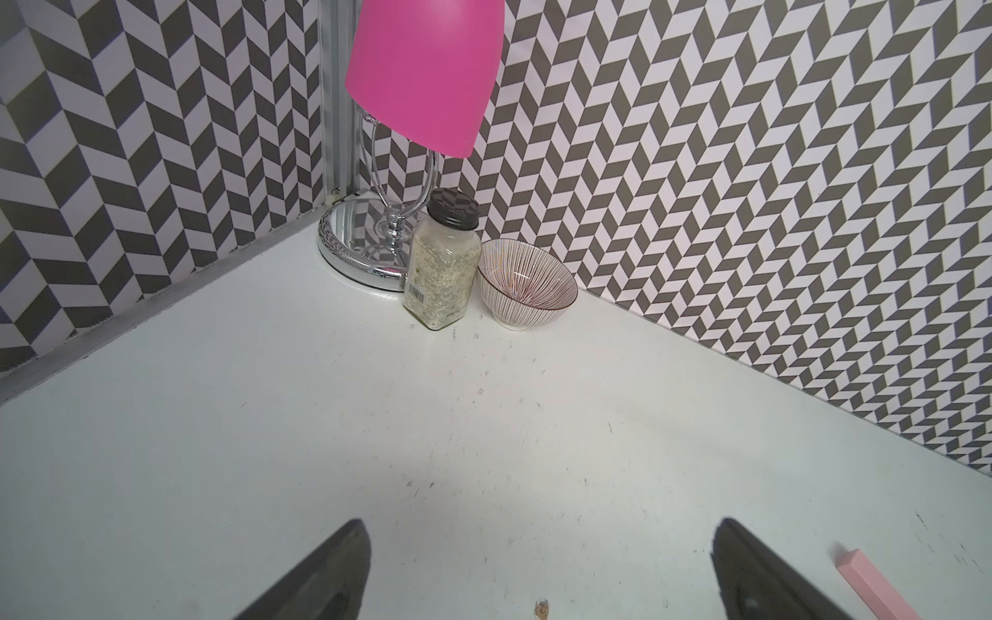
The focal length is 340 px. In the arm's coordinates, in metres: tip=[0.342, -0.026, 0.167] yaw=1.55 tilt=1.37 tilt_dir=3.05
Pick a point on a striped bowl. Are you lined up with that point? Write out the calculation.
Striped bowl: pixel (528, 287)
Going straight down, the gripper lands: below the picture
Error right in the picture ≈ 0.041 m
Error up in the picture ≈ 0.318 m
Picture right, in the arm's axes = (cos(yaw), sin(yaw)) = (cos(1.55), sin(1.55)) = (0.021, 1.000)
Picture up, in the arm's axes = (-sin(yaw), cos(yaw)) = (-1.000, 0.021)
Move = error right * picture right + error up * picture up = 0.041 * (0.021, 1.000) + 0.318 * (-1.000, 0.021) = (-0.317, 0.048) m
New position = tip + move = (0.342, -0.026) + (-0.317, 0.048) = (0.025, 0.022) m
Distance to move = sqrt((-0.317)^2 + 0.048^2) = 0.321 m
Lined up (within 0.02 m)? 0.321 >= 0.02, so no
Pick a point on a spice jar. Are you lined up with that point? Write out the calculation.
Spice jar: pixel (446, 246)
Going straight down, the gripper lands: below the picture
Error right in the picture ≈ -0.056 m
Error up in the picture ≈ 0.229 m
Picture right, in the arm's axes = (cos(yaw), sin(yaw)) = (cos(1.55), sin(1.55)) = (0.021, 1.000)
Picture up, in the arm's axes = (-sin(yaw), cos(yaw)) = (-1.000, 0.021)
Move = error right * picture right + error up * picture up = -0.056 * (0.021, 1.000) + 0.229 * (-1.000, 0.021) = (-0.230, -0.051) m
New position = tip + move = (0.342, -0.026) + (-0.230, -0.051) = (0.112, -0.077) m
Distance to move = sqrt((-0.230)^2 + (-0.051)^2) = 0.236 m
Lined up (within 0.02 m)? 0.236 >= 0.02, so no
